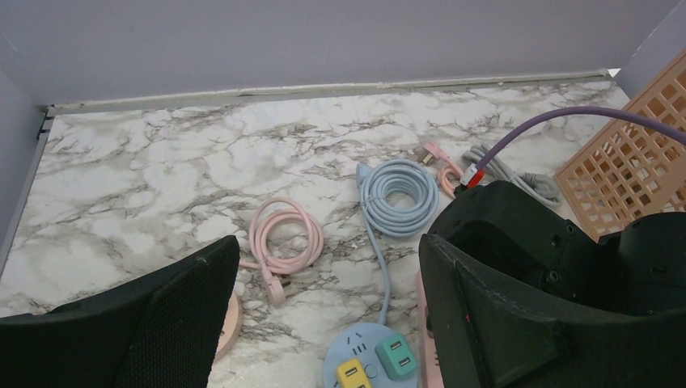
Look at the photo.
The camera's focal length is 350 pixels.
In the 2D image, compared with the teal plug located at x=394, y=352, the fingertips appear higher.
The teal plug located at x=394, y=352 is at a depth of 368 mm.
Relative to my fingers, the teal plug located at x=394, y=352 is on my right.
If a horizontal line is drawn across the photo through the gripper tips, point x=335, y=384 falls below it.
